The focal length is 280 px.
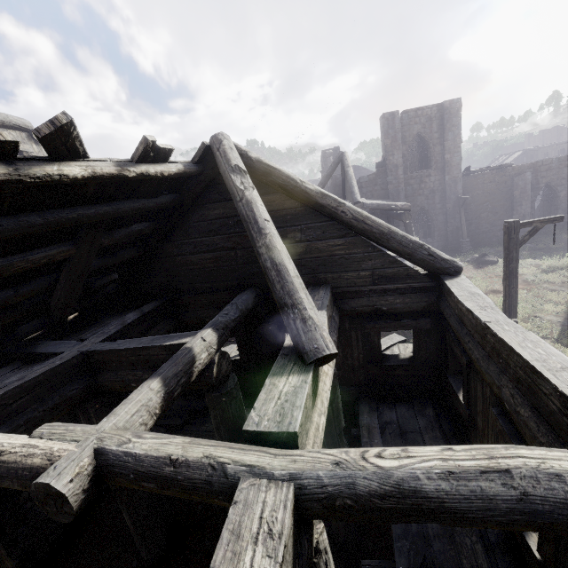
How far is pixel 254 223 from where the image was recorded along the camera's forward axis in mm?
4195

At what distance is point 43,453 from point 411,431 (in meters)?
6.12

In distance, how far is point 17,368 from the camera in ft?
15.6

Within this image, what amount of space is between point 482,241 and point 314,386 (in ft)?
93.7

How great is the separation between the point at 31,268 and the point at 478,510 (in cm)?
530

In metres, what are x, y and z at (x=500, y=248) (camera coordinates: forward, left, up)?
(22.92, -17.44, 2.90)

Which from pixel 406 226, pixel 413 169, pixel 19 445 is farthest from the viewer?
pixel 413 169

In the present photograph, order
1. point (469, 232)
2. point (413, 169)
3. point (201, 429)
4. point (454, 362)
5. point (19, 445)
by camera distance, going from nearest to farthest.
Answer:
1. point (19, 445)
2. point (454, 362)
3. point (201, 429)
4. point (469, 232)
5. point (413, 169)

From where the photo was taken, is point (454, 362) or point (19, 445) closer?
point (19, 445)

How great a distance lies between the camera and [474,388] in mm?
4621

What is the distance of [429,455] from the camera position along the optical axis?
183 centimetres

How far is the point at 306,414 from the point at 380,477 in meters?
0.97

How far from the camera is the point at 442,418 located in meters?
6.07

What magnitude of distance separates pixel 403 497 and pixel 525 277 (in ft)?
63.8

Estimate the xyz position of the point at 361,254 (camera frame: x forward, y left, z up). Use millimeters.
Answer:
(5773, -1579, 604)

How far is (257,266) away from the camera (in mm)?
6387

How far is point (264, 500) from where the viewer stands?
6.03ft

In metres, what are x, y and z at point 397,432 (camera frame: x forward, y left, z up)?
(5.90, -2.35, -3.09)

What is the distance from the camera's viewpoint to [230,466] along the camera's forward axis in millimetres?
2080

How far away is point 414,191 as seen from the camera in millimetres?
24719

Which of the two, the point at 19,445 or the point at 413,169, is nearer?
the point at 19,445

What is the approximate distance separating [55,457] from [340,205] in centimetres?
524

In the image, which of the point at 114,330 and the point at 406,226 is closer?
the point at 114,330
